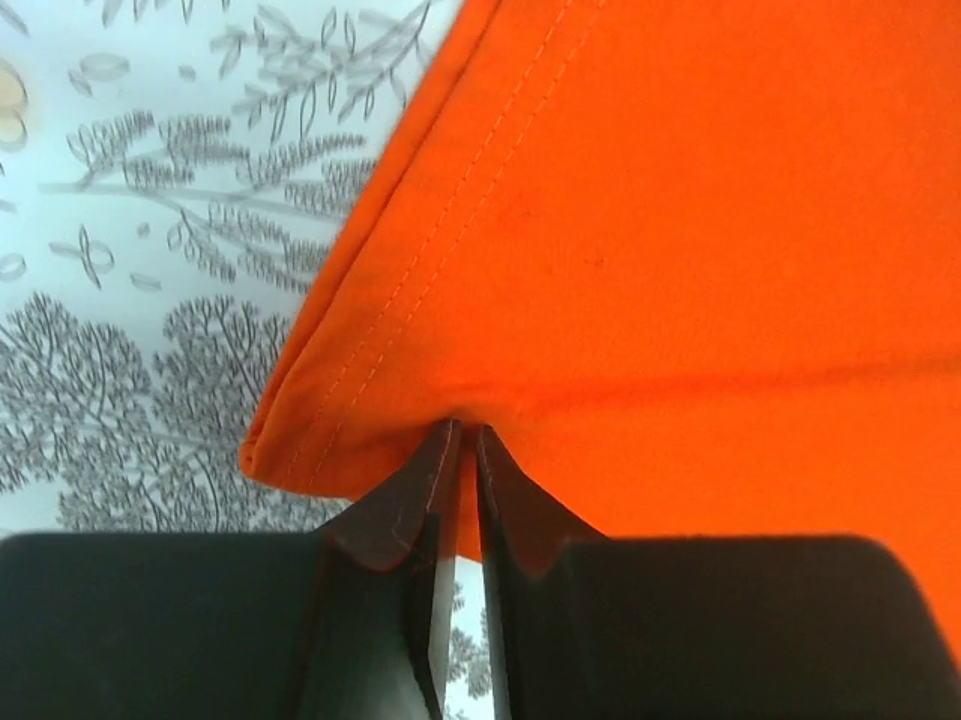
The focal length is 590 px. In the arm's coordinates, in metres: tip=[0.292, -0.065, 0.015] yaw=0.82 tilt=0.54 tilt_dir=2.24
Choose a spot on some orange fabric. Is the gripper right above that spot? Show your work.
Orange fabric: at (649, 240)
Going straight down, the gripper lands at: (463, 436)
Offset right in the picture ~ 0.042 m
Offset up in the picture ~ 0.050 m
Picture right, in the arm's axes = (cos(yaw), sin(yaw)) = (cos(0.82), sin(0.82)) = (0.682, 0.731)
Picture up, in the arm's axes = (-sin(yaw), cos(yaw)) = (-0.731, 0.682)
Move = offset right * picture right + offset up * picture up = 0.042 * (0.682, 0.731) + 0.050 * (-0.731, 0.682) = (-0.008, 0.065) m
New position = tip + move = (0.292, -0.065) + (-0.008, 0.065) = (0.284, 0.000) m
Distance to move = sqrt((-0.008)**2 + 0.065**2) = 0.065 m
Lined up (within 0.02 m)? 0.065 >= 0.02, so no
